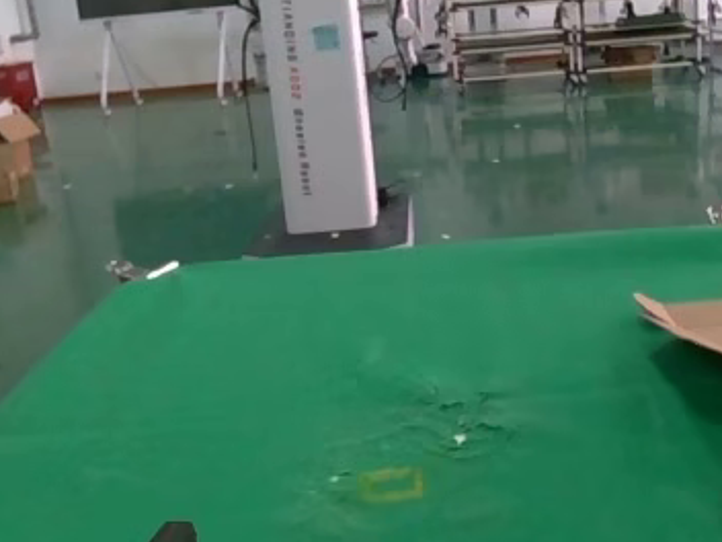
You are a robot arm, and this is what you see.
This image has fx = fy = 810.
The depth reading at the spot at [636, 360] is 0.65 metres.
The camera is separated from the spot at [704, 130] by 4.18 metres.
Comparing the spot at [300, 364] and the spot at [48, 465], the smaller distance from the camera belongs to the spot at [48, 465].
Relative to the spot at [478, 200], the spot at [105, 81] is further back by 3.36 metres.
